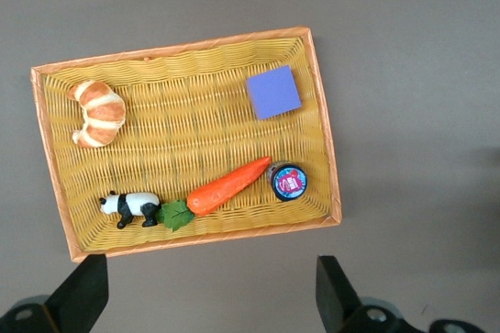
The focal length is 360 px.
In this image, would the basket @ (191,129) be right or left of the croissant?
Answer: right
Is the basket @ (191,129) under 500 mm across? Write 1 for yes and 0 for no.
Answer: 1
